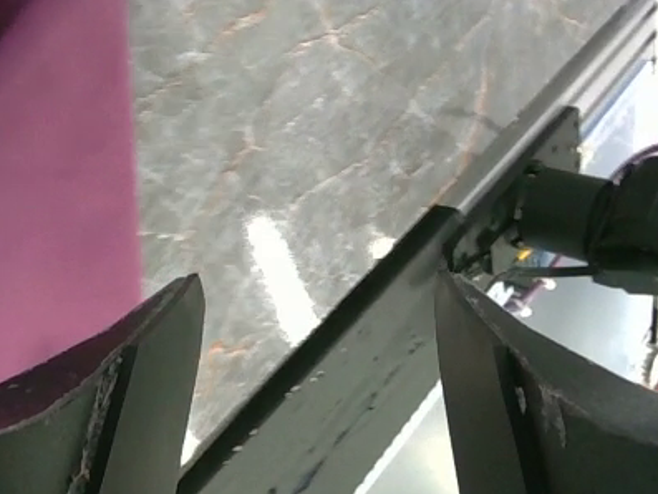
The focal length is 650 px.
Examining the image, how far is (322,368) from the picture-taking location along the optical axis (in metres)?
0.37

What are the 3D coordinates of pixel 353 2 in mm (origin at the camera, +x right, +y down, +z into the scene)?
(12, -120, 313)

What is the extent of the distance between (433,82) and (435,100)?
12 mm

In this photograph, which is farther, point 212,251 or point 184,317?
point 212,251

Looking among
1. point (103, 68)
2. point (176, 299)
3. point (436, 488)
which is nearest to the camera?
point (176, 299)

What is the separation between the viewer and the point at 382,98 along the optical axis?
1.145 ft

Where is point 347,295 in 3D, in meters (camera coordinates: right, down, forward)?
(0.010, 0.028, 0.380)

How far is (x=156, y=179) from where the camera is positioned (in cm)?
25.5

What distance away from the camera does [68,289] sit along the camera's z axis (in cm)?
21.7

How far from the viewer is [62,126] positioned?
0.20 m

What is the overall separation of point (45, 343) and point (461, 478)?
0.15 metres

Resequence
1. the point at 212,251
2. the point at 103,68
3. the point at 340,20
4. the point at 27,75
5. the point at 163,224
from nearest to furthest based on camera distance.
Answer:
1. the point at 27,75
2. the point at 103,68
3. the point at 163,224
4. the point at 212,251
5. the point at 340,20

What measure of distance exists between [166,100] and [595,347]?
26.43 inches

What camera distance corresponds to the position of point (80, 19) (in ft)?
0.65

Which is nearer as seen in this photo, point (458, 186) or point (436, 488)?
point (458, 186)

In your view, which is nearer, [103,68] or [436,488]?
[103,68]

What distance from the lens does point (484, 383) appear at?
0.351 feet

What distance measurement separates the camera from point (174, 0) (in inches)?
9.42

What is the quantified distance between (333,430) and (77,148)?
0.815ft

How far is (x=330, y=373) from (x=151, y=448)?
0.911 feet

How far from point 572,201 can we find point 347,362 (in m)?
0.20

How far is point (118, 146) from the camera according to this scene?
22.1 cm

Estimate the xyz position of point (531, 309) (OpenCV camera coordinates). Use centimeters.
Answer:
(18.0, 5.5, 58.3)
